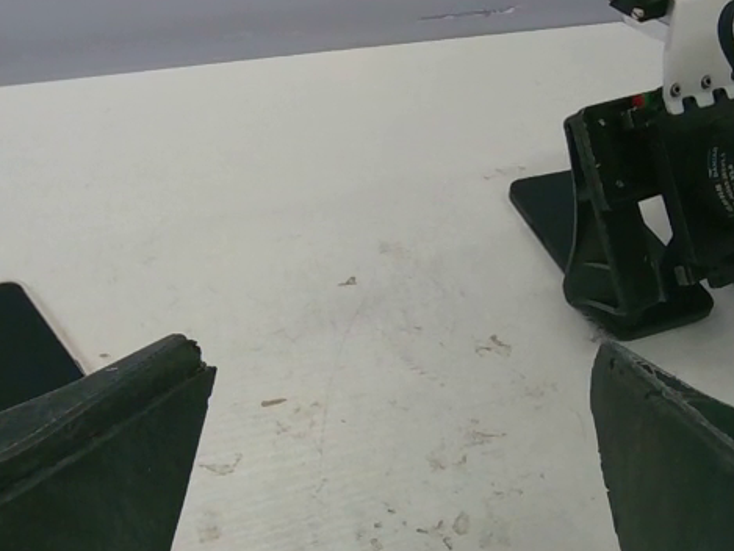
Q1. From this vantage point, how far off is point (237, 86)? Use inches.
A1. around 22.3in

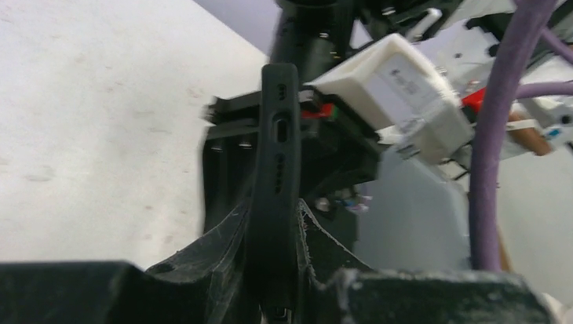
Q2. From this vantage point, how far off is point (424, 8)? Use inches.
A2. around 8.8in

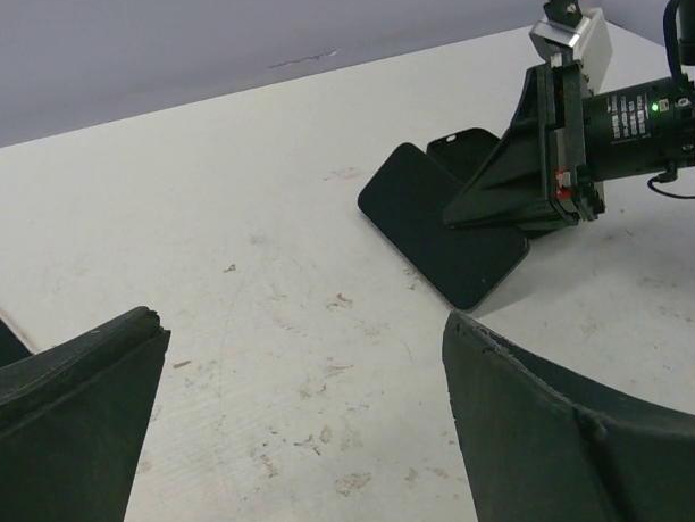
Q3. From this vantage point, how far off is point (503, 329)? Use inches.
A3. around 14.2in

